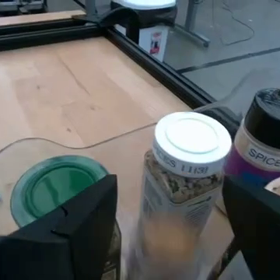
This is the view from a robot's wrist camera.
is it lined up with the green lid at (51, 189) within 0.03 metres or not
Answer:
no
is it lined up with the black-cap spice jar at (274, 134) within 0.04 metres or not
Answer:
no
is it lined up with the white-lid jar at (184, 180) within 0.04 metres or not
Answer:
yes
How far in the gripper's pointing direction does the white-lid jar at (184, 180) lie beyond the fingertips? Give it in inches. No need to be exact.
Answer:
Approximately 1 inch.
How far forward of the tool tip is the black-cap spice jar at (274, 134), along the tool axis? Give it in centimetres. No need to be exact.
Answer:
About 6 centimetres, forward only.
